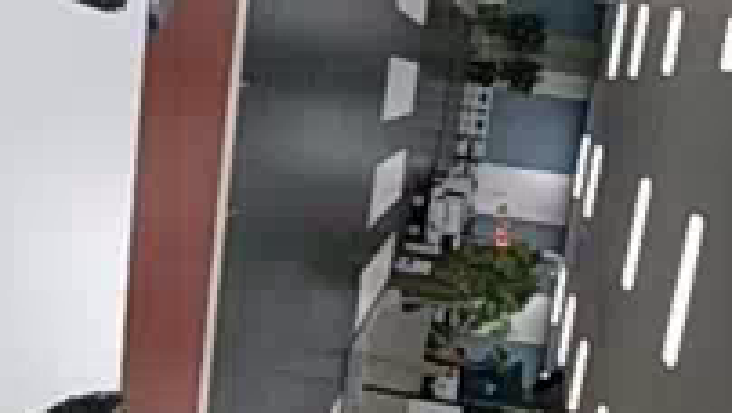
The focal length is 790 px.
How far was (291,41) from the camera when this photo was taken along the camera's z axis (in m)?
3.788

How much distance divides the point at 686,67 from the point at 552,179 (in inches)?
232.27

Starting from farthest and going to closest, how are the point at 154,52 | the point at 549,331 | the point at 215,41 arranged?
1. the point at 549,331
2. the point at 215,41
3. the point at 154,52

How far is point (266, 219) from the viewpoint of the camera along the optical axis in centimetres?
383.7

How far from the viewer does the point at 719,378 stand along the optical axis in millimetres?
4920

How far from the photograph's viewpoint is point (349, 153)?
550.5 cm

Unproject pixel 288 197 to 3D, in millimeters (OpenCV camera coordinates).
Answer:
(-395, -48, 4144)

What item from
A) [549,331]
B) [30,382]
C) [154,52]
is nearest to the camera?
[30,382]

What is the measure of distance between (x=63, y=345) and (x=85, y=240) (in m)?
0.059

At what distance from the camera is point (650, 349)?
6.987 metres

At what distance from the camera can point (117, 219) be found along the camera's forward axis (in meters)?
0.486

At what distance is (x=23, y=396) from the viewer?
1.381ft

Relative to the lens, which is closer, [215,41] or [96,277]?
[96,277]

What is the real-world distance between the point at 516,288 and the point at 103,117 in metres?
9.047

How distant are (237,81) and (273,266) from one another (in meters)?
1.225

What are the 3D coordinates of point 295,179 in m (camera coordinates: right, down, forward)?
(-0.366, -0.146, 4.238)

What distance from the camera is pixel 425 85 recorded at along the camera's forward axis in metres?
8.848

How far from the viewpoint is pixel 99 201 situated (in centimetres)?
46.4

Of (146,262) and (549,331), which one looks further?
(549,331)

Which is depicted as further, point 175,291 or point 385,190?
point 385,190

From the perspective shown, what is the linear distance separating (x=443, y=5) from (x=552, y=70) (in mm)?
3881

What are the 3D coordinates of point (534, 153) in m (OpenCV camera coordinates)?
(2.836, -0.882, 12.962)

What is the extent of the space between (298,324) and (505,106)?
896.2 centimetres
